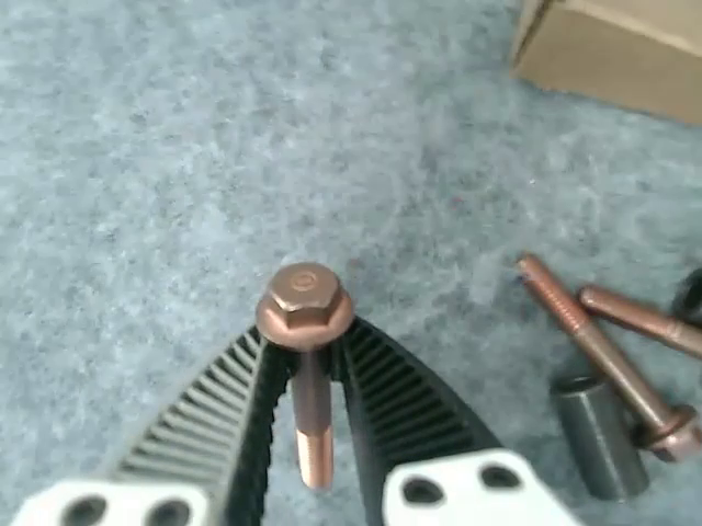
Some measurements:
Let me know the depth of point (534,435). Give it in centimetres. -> 15.8cm.
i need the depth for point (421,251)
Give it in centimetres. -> 16.7cm.
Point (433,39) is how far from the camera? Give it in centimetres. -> 17.4cm.
